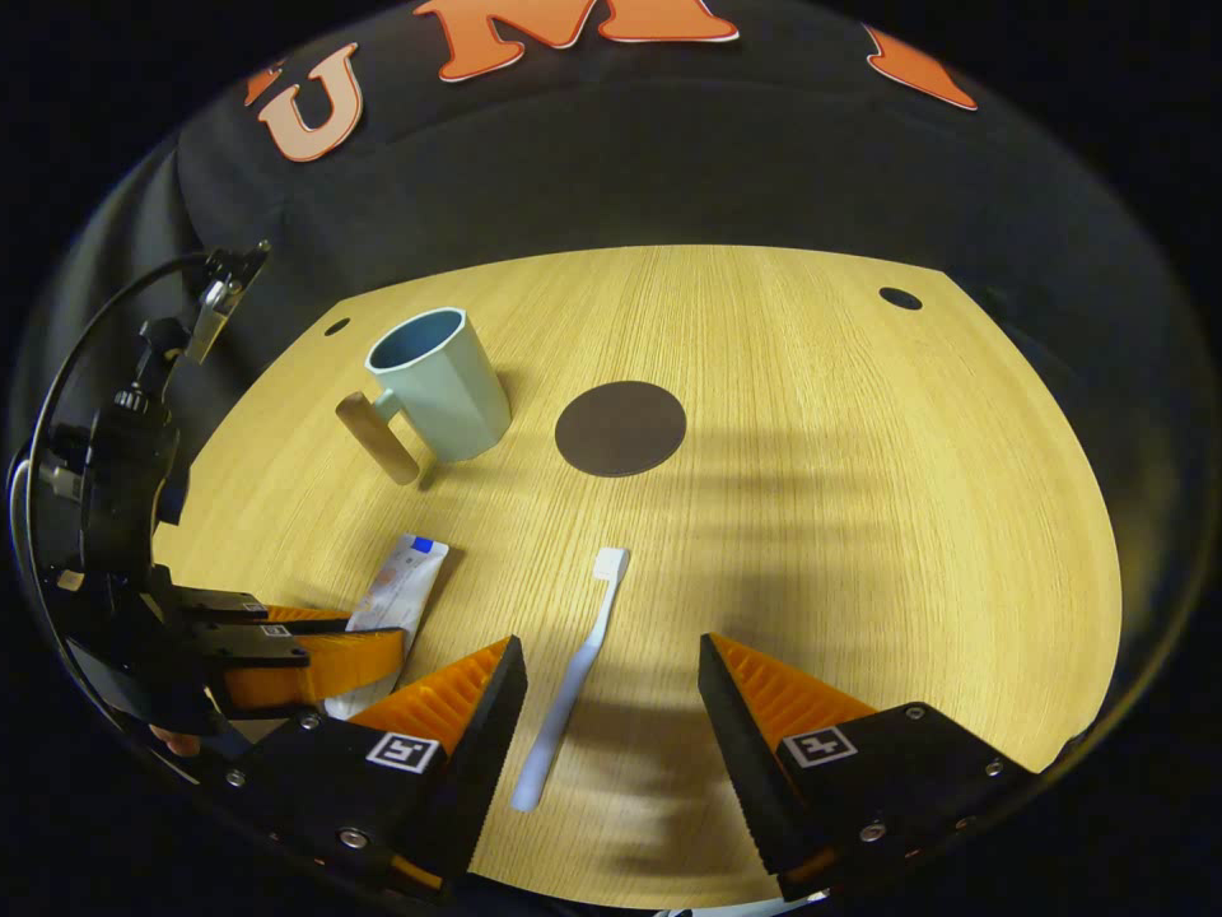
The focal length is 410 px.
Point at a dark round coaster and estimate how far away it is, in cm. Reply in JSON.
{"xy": [619, 428], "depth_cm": 23.5}
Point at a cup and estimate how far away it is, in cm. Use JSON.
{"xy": [427, 358], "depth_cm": 18.1}
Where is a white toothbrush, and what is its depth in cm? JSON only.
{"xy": [614, 555], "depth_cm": 18.4}
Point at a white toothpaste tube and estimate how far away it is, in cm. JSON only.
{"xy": [399, 594], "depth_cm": 17.9}
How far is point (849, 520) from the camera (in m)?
0.175
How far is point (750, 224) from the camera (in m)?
0.401
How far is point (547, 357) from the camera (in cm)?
30.2
